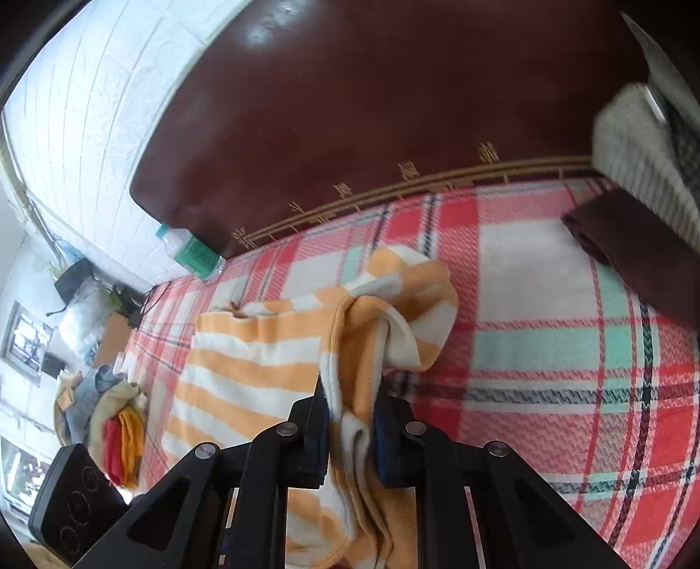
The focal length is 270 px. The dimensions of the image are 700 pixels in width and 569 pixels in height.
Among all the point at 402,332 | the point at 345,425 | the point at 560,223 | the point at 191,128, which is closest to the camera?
the point at 345,425

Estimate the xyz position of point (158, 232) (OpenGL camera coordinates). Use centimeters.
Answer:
(-35.2, 13.6, -38.6)

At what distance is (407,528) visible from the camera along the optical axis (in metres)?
0.074

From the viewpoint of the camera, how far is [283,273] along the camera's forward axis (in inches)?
11.85

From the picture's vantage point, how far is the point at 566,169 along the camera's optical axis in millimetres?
148

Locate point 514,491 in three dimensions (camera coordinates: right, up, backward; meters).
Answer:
(0.042, -0.048, -0.048)

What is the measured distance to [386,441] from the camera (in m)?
0.075

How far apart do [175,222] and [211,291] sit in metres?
0.151

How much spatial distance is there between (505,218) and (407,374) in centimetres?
13.0

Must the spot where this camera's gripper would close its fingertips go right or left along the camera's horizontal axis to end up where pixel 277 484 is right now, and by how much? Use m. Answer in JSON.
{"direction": "left", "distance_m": 0.020}

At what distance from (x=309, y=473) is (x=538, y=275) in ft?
0.512

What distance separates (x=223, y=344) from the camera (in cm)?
29.1

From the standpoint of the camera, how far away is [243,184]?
28.9 centimetres

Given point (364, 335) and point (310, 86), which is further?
point (310, 86)

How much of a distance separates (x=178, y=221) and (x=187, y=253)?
0.204 ft

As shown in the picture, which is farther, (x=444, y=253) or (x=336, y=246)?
(x=336, y=246)

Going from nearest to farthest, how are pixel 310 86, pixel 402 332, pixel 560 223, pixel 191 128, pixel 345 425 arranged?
pixel 345 425, pixel 402 332, pixel 560 223, pixel 310 86, pixel 191 128

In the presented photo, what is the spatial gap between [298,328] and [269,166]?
177mm

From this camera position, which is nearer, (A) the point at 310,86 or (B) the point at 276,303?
(A) the point at 310,86

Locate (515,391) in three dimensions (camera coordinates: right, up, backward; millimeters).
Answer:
(86, -45, -120)

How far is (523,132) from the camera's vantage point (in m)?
0.143

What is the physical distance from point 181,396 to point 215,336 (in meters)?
0.096

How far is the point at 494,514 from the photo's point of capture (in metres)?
0.047

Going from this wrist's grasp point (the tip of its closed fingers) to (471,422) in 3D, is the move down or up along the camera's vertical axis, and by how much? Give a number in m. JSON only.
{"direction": "down", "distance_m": 0.026}

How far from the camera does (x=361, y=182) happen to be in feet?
0.814

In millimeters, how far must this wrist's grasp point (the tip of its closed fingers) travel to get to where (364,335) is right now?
32

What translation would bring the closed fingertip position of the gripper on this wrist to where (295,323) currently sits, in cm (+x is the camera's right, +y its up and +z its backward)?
(-5.2, 2.2, -11.1)
